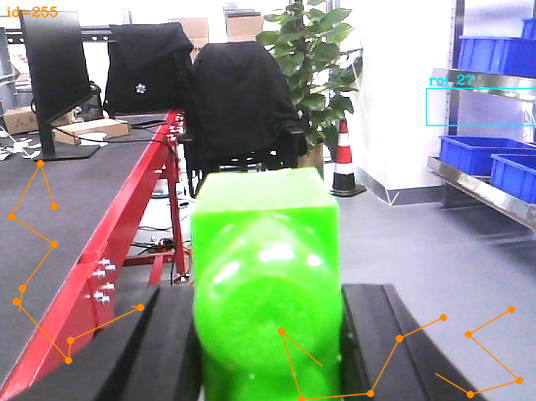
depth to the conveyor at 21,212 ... 1.1 meters
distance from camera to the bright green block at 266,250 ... 0.1 meters
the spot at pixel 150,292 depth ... 0.1 meters
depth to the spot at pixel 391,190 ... 3.1 meters
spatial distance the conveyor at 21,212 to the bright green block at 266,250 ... 1.2 meters
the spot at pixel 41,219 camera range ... 1.1 meters
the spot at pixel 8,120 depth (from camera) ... 2.0 meters
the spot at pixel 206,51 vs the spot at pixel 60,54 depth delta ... 1.0 meters
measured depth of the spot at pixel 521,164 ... 2.2 meters
